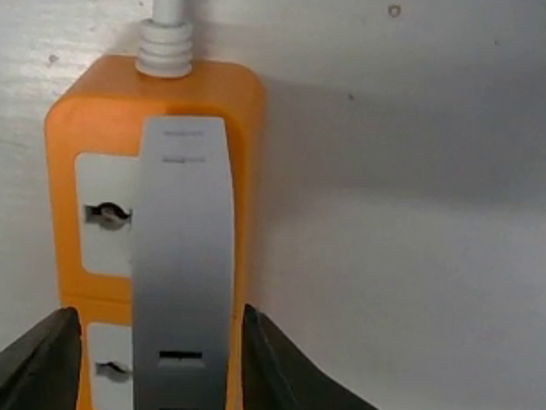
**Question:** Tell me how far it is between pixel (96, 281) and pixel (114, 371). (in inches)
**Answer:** 1.2in

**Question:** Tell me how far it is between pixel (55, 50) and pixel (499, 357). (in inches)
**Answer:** 6.0in

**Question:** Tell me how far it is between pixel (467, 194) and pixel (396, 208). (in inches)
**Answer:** 0.7in

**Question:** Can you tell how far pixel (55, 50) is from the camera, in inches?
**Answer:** 7.2in

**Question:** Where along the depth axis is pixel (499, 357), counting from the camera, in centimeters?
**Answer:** 21.2cm

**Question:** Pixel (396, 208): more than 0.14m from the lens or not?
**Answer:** yes

